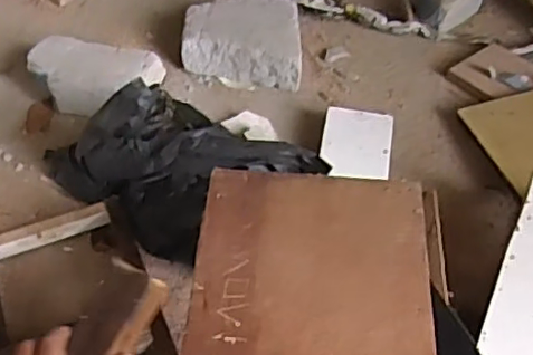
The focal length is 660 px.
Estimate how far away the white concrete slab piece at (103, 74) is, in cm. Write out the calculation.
Edge pixels: (26, 56), (163, 81)
Actual size: about 22.9 cm
Apparent size = sqrt((163 - 26)^2 + (81 - 56)^2) = 139 px
Distance = focal length * actual size / apparent size = 660 * 22.9 / 139 = 108.7 cm
